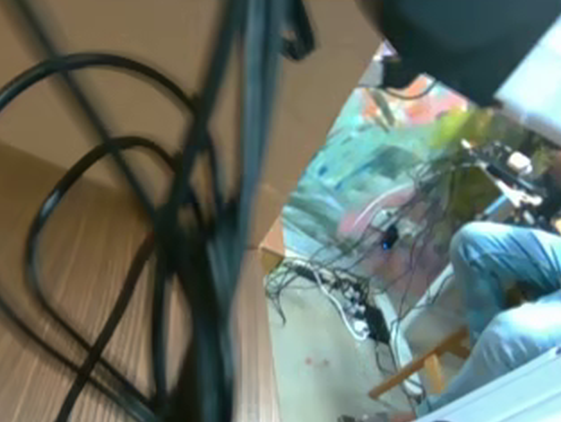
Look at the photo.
Operator: I want to know how far the surface at (486, 24) is from the camera. Give it in feet.
Robot: 0.8
Operator: Which of the two, the surface at (210, 27) or the surface at (368, 403), is further from the camera?
Robot: surface at (368, 403)
Operator: Looking at this photo, is the surface at (380, 290) farther from the camera than the surface at (477, 200)? Answer yes or no.
Robot: Yes
Operator: Quick one: depth of the surface at (447, 158)? Give it in feet.
Robot: 8.5
